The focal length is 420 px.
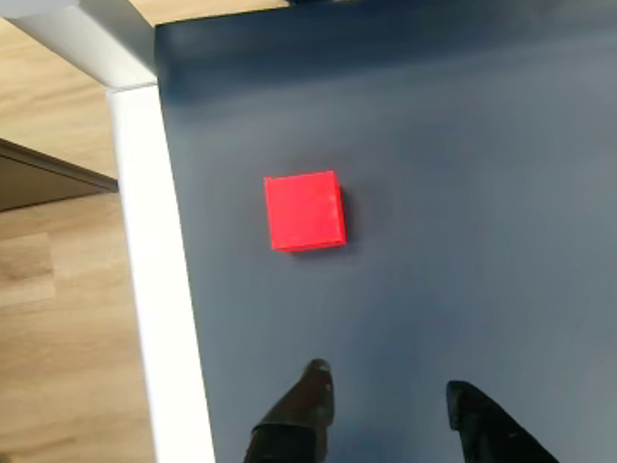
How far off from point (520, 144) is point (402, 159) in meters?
0.056

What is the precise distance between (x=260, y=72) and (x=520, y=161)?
131mm

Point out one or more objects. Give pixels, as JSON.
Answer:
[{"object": "cube", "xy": [303, 210]}]

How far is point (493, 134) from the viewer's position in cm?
19.2

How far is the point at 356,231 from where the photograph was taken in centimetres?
20.0

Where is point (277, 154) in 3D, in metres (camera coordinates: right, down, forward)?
(-0.014, -0.036, 0.209)

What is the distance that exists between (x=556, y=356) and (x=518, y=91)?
0.126 m

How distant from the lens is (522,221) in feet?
0.613

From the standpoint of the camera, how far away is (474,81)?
0.196m

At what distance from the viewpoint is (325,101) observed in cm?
20.7

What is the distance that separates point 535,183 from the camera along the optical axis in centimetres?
18.7

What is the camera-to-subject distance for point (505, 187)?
189 millimetres

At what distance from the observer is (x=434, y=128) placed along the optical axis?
0.647 feet

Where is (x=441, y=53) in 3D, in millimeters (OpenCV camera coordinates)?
(64, -84, 199)
